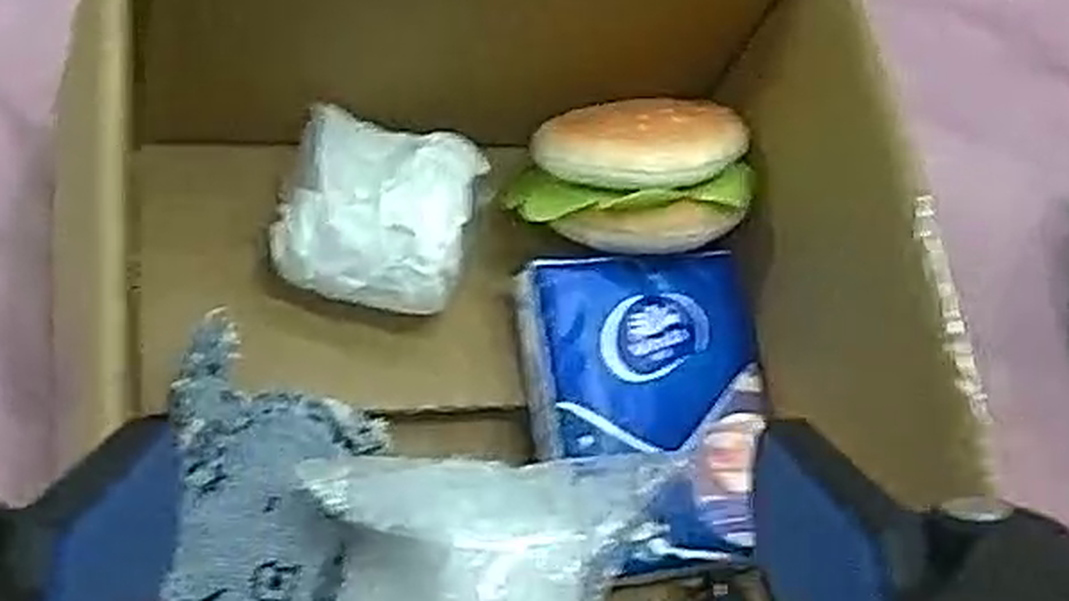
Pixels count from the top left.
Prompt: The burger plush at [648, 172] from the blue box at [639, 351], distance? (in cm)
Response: 3.9 centimetres

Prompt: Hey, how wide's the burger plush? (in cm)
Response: 3.5 centimetres

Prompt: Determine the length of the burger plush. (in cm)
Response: 5.3 centimetres

